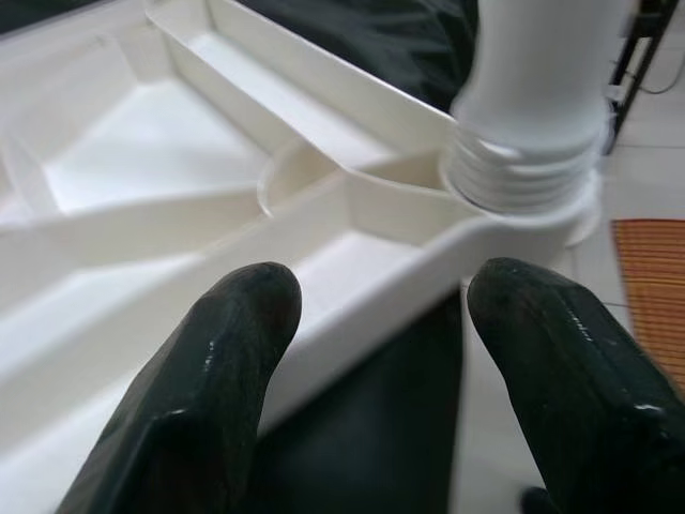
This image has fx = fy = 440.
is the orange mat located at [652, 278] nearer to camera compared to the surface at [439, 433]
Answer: no
